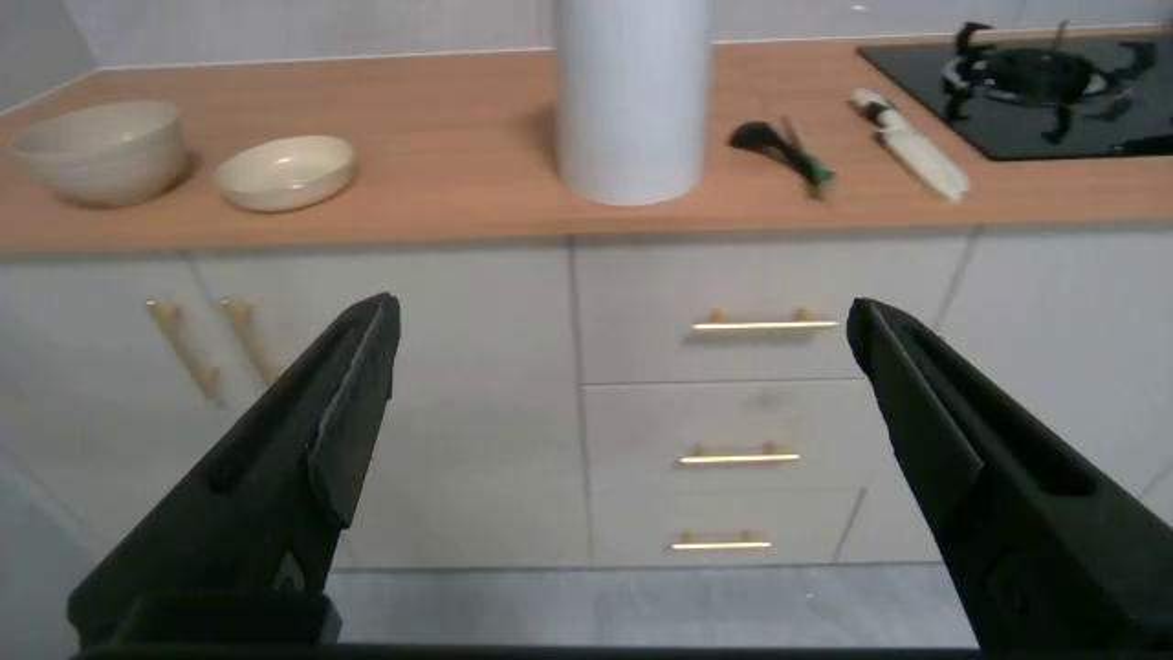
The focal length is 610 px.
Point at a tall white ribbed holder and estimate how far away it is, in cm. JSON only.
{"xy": [631, 92], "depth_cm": 49.1}
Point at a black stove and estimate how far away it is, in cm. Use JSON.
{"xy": [1045, 83], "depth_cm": 72.7}
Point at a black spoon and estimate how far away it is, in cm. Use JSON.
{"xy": [779, 149], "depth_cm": 61.1}
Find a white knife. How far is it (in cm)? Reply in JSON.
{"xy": [909, 142], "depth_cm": 62.2}
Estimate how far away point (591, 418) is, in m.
0.737
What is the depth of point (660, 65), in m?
0.481
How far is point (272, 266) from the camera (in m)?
0.598
